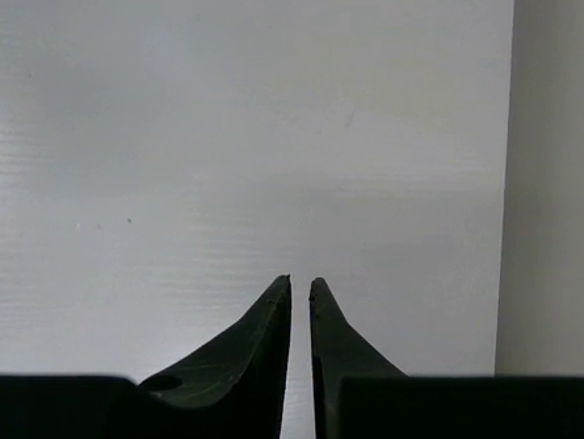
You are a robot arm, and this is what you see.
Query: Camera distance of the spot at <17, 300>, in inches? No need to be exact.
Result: about 10 in
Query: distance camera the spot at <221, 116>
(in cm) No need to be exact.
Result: about 28 cm
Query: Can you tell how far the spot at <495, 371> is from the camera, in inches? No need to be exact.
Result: about 14 in
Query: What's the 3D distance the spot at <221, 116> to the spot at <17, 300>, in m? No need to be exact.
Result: about 0.14 m
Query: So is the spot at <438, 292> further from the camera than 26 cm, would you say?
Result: yes
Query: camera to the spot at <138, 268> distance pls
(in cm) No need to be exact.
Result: about 28 cm
